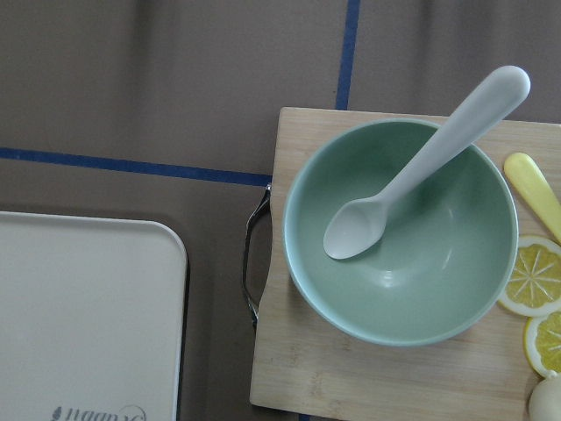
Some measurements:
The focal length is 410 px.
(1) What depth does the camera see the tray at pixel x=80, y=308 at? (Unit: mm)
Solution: 357 millimeters.
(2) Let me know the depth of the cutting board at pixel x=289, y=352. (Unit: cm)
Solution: 31.7 centimeters.
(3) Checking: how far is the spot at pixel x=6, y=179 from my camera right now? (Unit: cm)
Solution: 37.2 centimeters.
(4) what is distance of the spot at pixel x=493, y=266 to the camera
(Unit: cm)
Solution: 24.0 centimeters.
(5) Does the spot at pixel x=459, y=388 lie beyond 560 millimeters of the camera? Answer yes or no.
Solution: No.
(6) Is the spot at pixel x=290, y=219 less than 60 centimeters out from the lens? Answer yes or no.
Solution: Yes.
